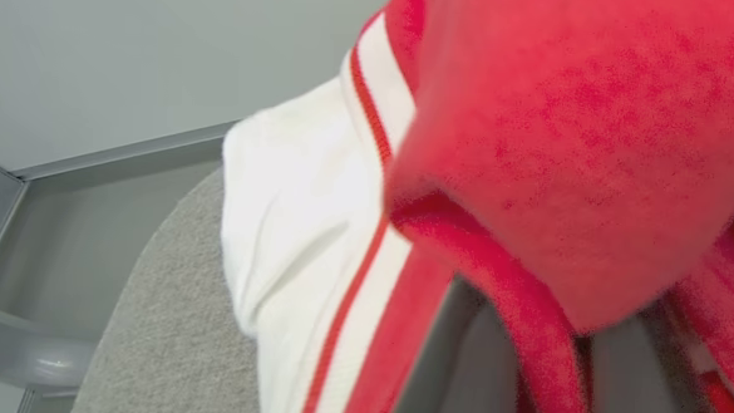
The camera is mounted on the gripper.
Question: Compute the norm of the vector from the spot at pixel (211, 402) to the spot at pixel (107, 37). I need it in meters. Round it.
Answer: 0.52 m

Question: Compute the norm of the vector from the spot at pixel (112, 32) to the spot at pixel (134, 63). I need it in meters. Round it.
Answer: 0.04 m

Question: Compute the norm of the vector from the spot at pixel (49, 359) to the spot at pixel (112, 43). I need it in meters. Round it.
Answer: 0.28 m

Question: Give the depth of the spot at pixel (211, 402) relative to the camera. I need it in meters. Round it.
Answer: 0.18 m

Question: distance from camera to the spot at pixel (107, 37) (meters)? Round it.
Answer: 0.62 m

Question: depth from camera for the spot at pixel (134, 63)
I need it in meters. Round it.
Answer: 0.64 m

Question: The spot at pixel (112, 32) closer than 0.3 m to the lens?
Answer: nope

